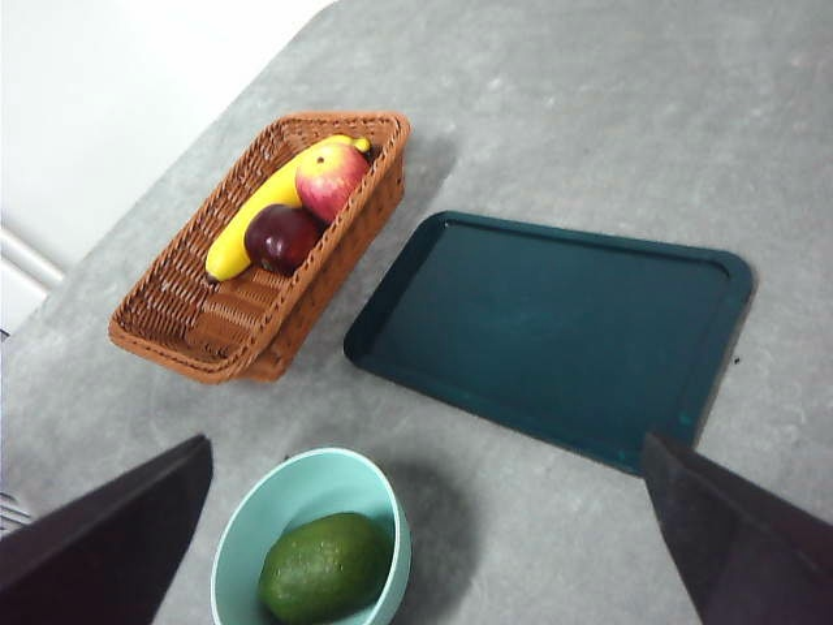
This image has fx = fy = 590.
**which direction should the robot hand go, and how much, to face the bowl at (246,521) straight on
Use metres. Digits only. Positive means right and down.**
[-0.112, +0.182]

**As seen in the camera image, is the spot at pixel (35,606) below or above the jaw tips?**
below

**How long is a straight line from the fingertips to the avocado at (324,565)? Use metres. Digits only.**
0.238

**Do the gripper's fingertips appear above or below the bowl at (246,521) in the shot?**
above

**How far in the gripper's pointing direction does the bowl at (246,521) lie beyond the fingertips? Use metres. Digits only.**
0.189

